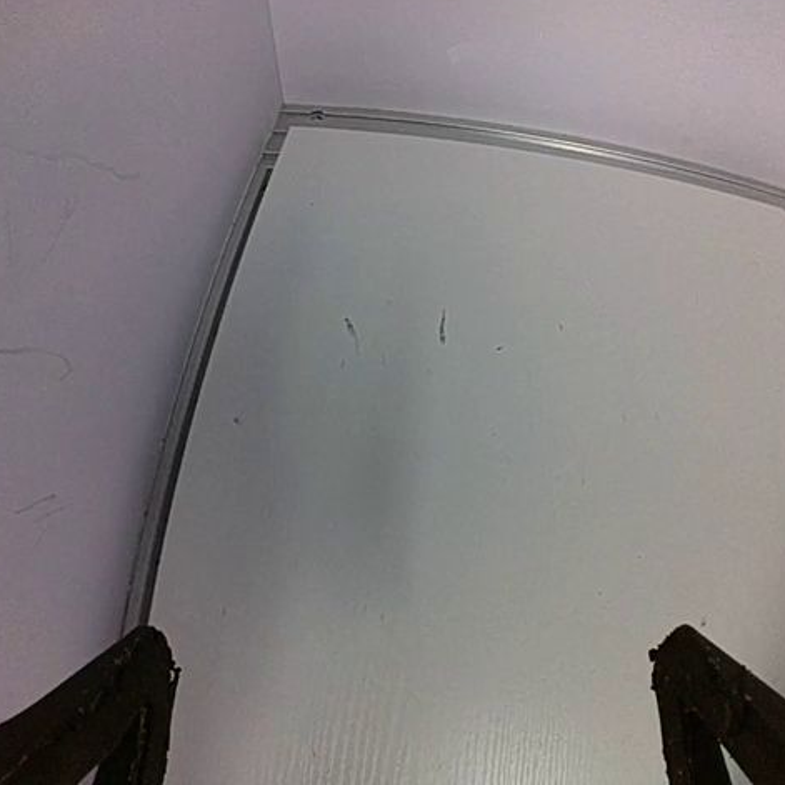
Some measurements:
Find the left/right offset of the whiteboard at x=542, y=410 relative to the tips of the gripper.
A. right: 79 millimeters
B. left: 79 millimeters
A. right: 79 millimeters
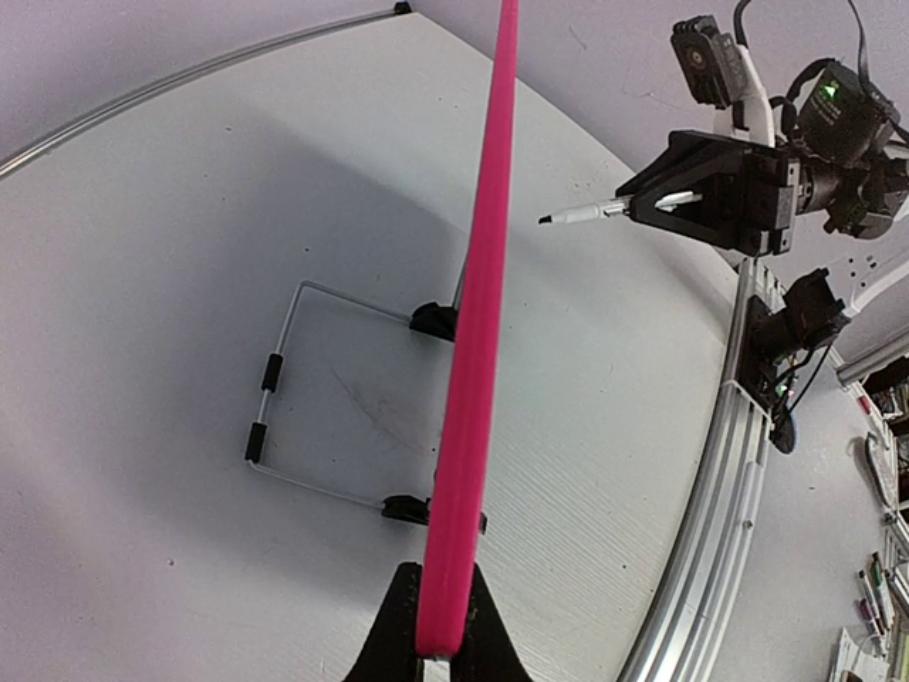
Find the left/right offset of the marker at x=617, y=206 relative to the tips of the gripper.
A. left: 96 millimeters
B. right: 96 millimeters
B. right: 96 millimeters
